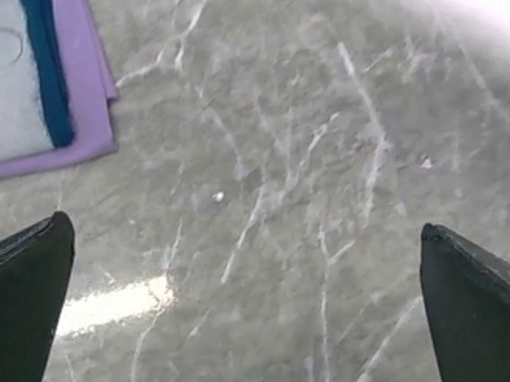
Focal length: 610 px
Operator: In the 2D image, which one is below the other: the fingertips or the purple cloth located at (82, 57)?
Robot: the fingertips
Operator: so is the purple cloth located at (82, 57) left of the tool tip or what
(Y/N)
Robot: Y
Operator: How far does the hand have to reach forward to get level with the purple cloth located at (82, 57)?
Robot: approximately 282 millimetres
